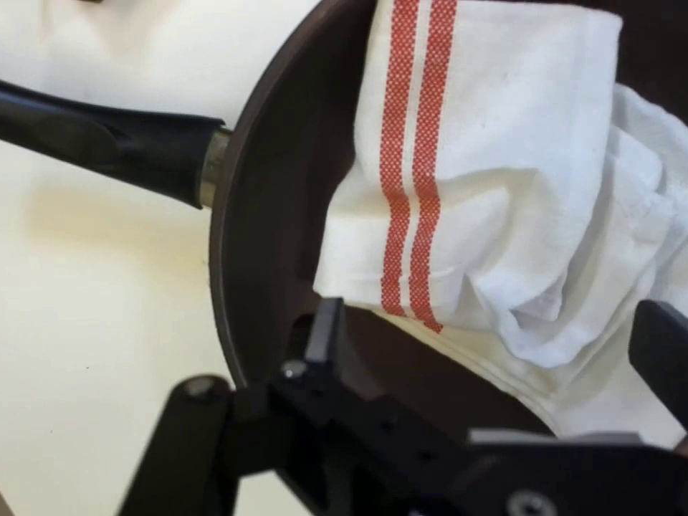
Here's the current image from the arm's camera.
1. Give the depth of point (274, 174) relative to the camera.
242 mm
2. What's the distance to the pan at (271, 236) from the camera position?
256 mm
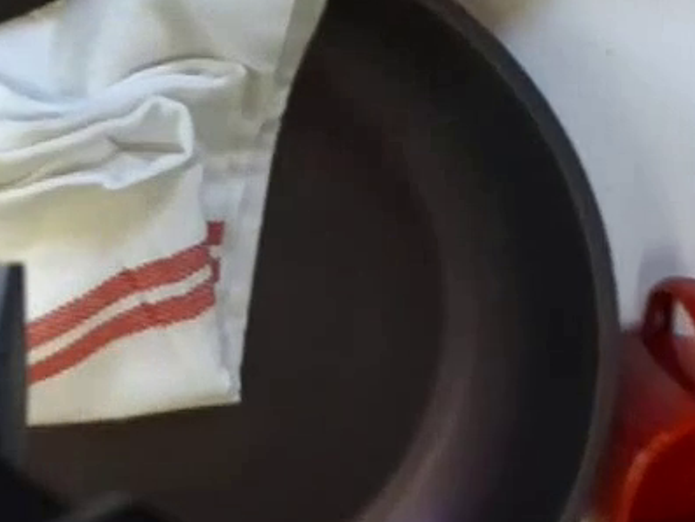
3. Give the depth of the towel at (62, 132) relative to the camera.
387 mm
4. What's the distance to point (391, 197) from the camera position?
467 mm
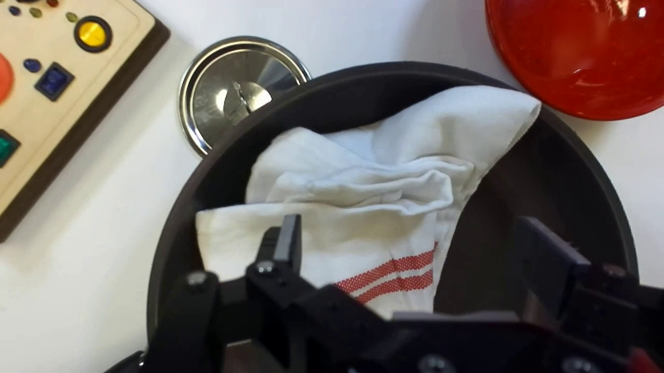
5. Give the depth of the towel at (358, 191) relative to the camera.
223 mm
6. What's the distance to point (609, 253) from the camera position?
248 mm
